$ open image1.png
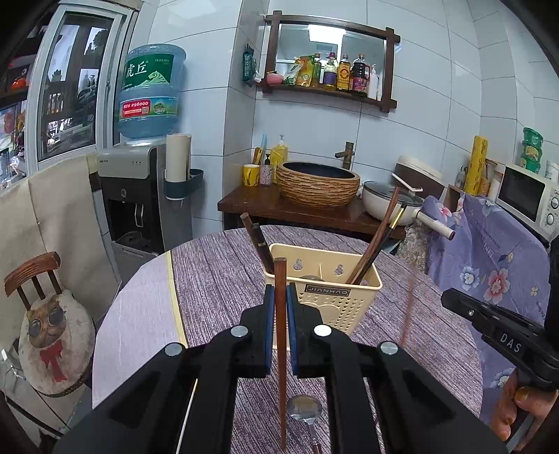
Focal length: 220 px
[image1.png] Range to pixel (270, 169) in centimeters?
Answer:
Roughly 106.2 centimeters from the viewpoint.
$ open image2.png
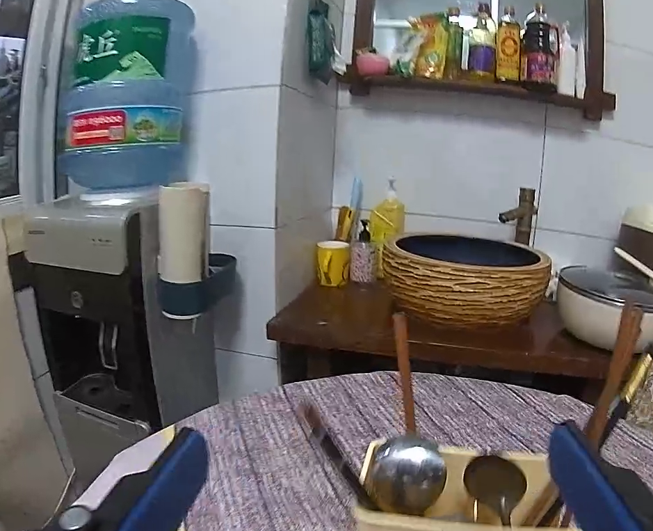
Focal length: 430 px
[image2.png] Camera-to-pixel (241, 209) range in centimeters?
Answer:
That's 89.1 centimeters.
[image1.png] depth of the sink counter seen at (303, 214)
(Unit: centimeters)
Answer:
Estimated at 80.9 centimeters.
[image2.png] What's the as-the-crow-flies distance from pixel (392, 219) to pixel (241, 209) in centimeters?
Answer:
Approximately 43.1 centimeters.
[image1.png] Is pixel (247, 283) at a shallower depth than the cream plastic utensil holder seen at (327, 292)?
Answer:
nope
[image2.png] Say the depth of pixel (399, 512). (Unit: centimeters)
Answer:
Close to 23.4 centimeters.
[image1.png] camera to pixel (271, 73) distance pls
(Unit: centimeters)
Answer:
Around 87.3 centimeters.
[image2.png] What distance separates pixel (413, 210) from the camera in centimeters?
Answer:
Looks like 117.8 centimeters.
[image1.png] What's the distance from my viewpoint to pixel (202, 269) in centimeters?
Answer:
The camera is 44.7 centimeters from pixel (202, 269).
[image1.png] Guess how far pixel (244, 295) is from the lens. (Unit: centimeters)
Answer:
Roughly 39.9 centimeters.
